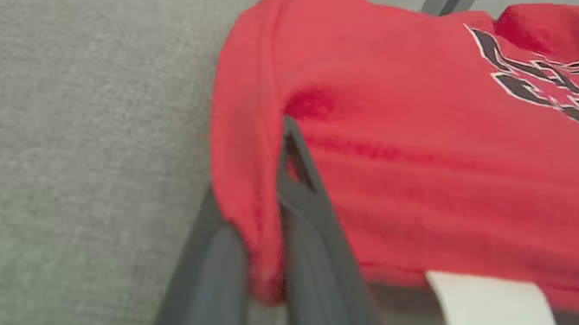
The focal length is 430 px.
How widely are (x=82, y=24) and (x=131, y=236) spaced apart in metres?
0.114

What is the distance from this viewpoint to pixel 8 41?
163 millimetres

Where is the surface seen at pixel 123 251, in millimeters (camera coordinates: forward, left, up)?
(120, 46, -25)

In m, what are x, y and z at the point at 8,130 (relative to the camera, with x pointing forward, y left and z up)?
(0.135, 0.093, 0.010)

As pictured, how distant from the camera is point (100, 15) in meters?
0.192

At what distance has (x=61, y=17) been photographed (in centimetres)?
18.3

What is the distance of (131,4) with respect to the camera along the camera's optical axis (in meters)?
0.205

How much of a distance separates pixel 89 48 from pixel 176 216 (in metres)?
0.092

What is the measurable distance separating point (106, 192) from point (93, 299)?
0.033 meters

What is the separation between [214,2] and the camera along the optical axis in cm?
22.8

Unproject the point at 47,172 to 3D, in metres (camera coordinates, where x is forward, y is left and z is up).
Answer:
(0.129, 0.074, -0.003)

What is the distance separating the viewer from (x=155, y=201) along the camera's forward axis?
0.132m

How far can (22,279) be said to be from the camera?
10.8cm

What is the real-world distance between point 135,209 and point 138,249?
0.013 m

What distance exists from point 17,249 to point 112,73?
3.11 inches

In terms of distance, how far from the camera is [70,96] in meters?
0.151

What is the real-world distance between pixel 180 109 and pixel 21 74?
0.061 metres

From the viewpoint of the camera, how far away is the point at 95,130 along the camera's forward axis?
0.144 metres
